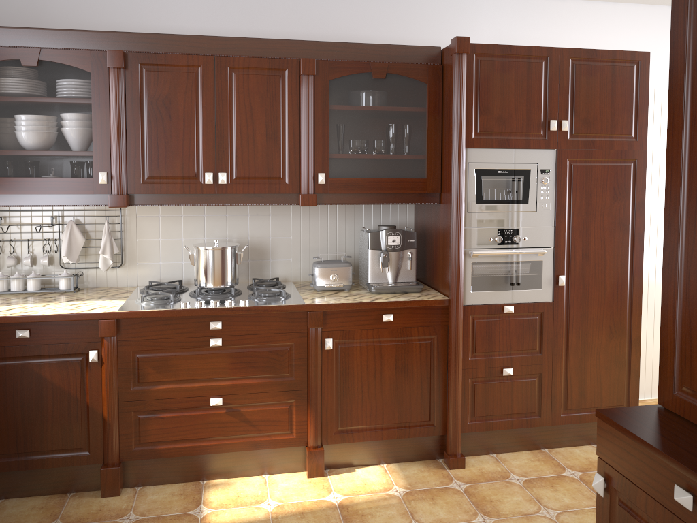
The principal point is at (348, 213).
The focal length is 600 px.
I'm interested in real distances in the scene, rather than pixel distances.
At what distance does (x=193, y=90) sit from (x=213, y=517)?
183 centimetres

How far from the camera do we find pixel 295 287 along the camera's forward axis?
3136 mm

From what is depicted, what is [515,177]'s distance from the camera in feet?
9.67

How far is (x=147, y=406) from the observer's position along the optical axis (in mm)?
2662

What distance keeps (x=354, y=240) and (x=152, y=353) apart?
1252 millimetres

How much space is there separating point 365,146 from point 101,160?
47.5 inches

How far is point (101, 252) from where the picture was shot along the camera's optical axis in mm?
3036

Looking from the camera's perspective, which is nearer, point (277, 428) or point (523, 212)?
point (277, 428)

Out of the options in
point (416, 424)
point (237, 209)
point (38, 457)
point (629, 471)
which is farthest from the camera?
point (237, 209)

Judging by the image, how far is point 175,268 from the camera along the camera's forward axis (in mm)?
3212

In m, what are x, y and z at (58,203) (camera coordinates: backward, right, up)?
(-2.67, -1.29, 0.04)

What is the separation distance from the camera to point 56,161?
2.64 m

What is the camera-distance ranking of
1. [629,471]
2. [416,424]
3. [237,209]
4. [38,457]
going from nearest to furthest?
[629,471] < [38,457] < [416,424] < [237,209]

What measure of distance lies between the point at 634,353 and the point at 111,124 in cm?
280

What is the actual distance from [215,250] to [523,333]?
1.57 metres

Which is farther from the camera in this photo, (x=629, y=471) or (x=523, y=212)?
(x=523, y=212)

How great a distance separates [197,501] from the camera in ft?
8.46

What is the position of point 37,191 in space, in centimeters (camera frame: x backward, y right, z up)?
(-263, -136, 9)

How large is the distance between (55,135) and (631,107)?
2747mm

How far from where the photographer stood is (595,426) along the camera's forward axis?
10.3 ft

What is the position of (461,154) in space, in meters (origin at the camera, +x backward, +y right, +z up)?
(-2.80, 0.52, 0.27)

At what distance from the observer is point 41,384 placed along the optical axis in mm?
2571

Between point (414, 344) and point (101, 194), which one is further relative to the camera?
point (414, 344)
